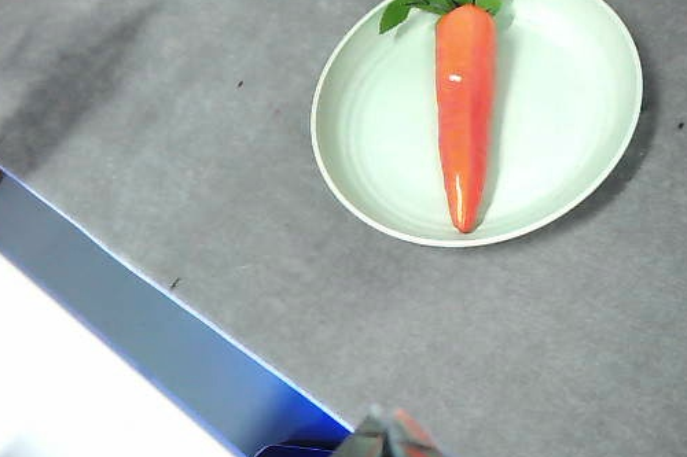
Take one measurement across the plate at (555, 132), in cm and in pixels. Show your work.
Actual size ≈ 19.8 cm
Edges: (309, 124), (640, 105)
Size in pixels = sqrt((640 - 309)^2 + (124 - 105)^2) = 332 px
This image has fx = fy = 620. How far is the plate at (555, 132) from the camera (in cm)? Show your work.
Depth = focal length * actual size / size in pixels = 620 * 19.8 / 332 = 37.0 cm
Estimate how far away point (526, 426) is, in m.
0.33
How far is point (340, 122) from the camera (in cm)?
41.6
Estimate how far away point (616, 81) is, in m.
0.37
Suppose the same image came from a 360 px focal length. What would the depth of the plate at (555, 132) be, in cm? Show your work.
Depth = focal length * actual size / size in pixels = 360 * 19.8 / 332 = 21.5 cm
